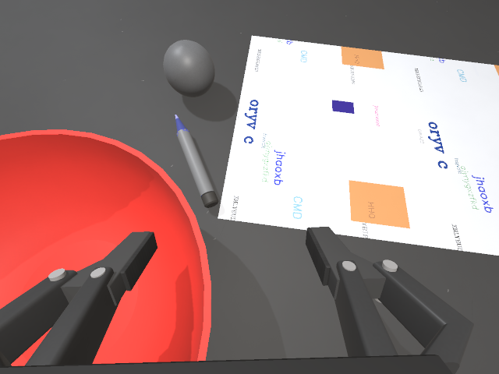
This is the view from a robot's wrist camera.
Move the jaws to point at the ball located at (x=189, y=68): how far each way, in cm?
left 3.6 centimeters, up 8.9 centimeters
Operator question: is the sheet of paper located at (x=366, y=145) on the right of the gripper? Reply YES or NO.
YES
Tell me whether the marker located at (x=196, y=165) is above or below the gripper axis in the wrist view, and how far. Measure in cm.
up 2.0 centimeters
How should the TCP move, along its own three axes, to reach the surface at (x=149, y=39), in cm?
left 9.7 centimeters, up 12.9 centimeters, forward 17.8 centimeters
what's the forward distance to the sheet of paper located at (x=366, y=145) from the fingertips along the gripper's pointing direction
Measure in cm.
9.2 centimeters
